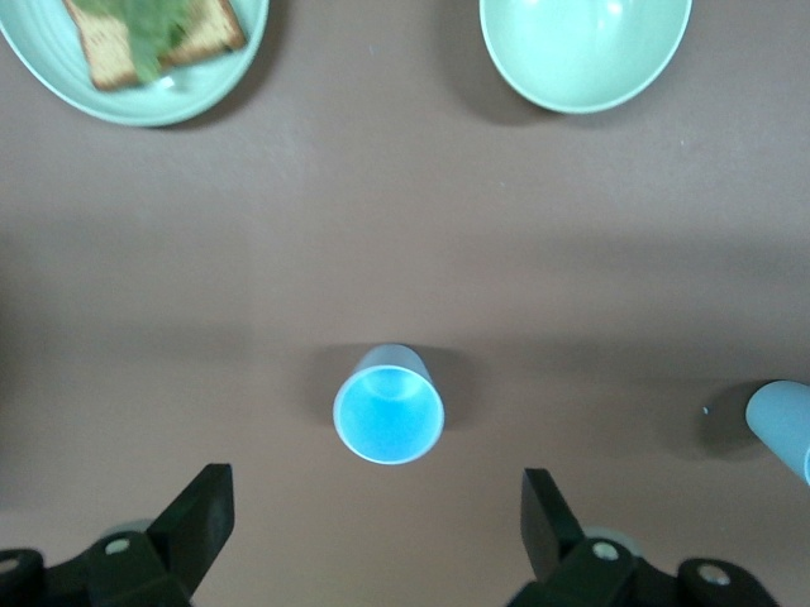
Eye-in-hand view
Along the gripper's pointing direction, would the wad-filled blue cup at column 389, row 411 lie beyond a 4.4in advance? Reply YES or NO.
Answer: YES
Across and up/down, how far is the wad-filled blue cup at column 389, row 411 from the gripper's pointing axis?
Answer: 0.3in left and 1.9in down
